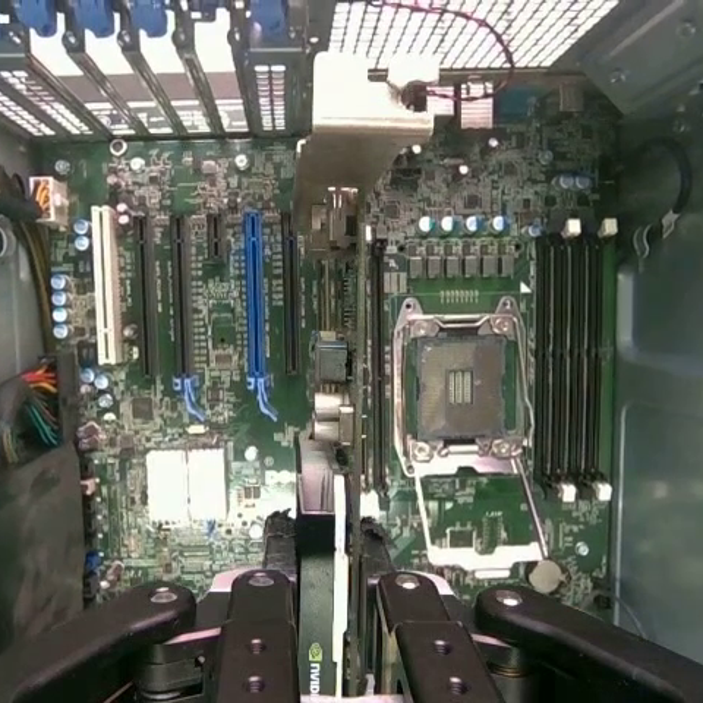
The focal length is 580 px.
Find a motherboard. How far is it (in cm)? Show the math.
Position in the image: (211, 318)
Edges: (59, 343), (612, 347)
Size in pixels = sqrt((612 - 59)**2 + (347 - 343)**2) = 553 px
Actual size ~ 31.7 cm
Distance from the camera = focal length * actual size / size in pixels = 580 * 31.7 / 553 = 33.2 cm
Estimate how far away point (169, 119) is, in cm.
29.2
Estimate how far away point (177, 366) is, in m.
0.326
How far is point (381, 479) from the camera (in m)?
0.334
